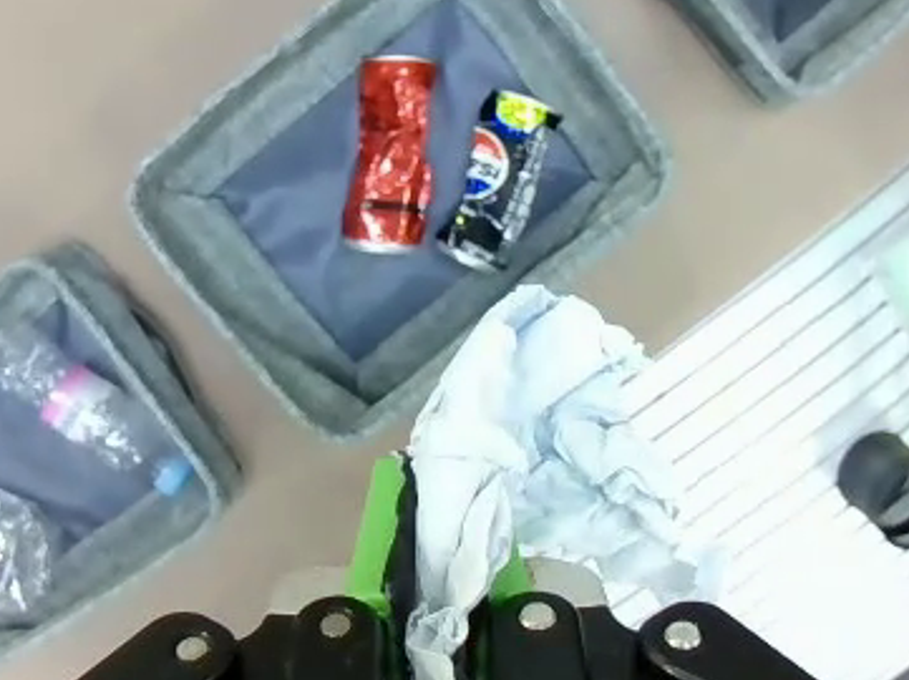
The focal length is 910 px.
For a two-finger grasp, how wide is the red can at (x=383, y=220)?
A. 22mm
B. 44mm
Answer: B. 44mm
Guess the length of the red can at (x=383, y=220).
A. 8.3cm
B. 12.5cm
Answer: B. 12.5cm
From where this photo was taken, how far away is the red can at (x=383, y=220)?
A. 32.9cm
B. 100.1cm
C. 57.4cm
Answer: C. 57.4cm
